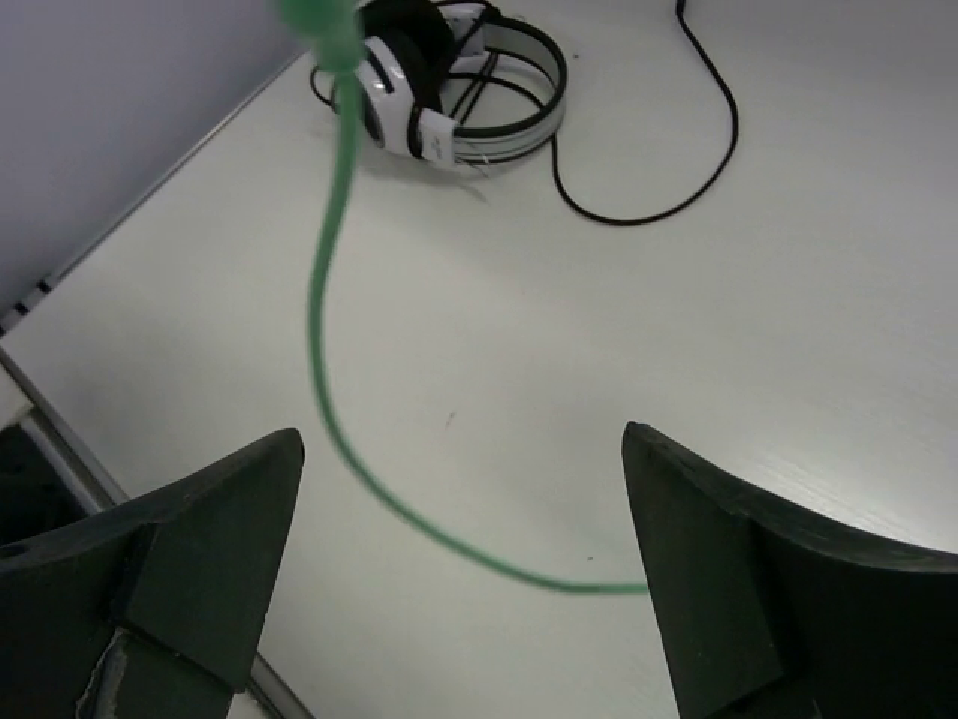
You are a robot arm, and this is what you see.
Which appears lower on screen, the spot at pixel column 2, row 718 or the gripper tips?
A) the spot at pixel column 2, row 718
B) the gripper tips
A
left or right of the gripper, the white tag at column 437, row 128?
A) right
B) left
B
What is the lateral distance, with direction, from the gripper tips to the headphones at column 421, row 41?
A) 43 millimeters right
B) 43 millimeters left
B
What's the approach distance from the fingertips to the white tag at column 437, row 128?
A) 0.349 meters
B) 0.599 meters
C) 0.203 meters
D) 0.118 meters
A
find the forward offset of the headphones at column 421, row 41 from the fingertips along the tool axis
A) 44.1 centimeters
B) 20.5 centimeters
A
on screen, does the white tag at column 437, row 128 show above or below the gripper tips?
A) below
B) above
B
